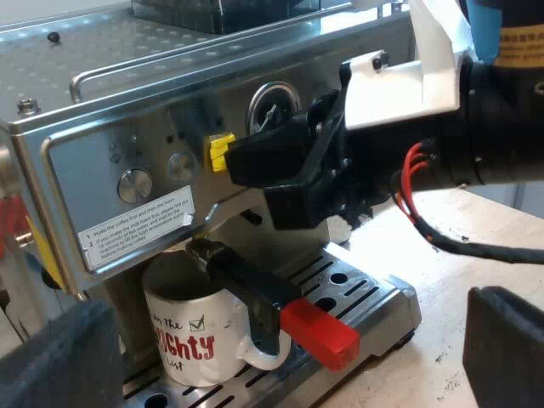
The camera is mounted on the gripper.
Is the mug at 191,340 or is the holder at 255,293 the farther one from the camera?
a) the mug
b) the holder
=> a) the mug
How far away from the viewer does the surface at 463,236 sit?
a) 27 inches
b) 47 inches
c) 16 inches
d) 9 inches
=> a) 27 inches
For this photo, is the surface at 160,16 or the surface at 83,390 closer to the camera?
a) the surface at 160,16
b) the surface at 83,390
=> b) the surface at 83,390
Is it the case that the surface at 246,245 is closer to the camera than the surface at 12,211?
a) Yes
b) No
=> b) No
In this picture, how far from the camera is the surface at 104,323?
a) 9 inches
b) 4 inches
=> b) 4 inches
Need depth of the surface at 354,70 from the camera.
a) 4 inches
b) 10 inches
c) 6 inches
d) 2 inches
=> b) 10 inches
